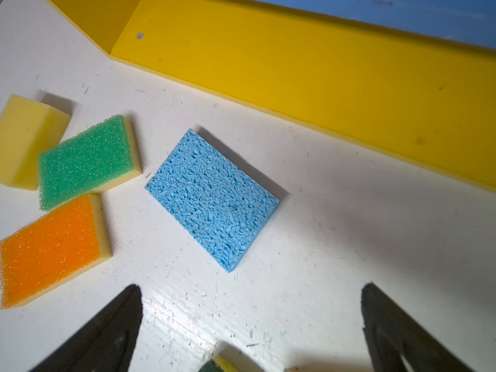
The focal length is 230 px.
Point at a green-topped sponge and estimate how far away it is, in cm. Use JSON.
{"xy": [92, 161], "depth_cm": 25.4}
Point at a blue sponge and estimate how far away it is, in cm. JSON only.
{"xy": [213, 198], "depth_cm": 22.2}
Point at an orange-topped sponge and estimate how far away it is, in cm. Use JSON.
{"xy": [61, 245], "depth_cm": 23.6}
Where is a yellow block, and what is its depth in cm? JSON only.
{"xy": [29, 129], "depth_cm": 27.4}
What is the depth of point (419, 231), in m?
0.20
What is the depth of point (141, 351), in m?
0.21
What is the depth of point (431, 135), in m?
0.20
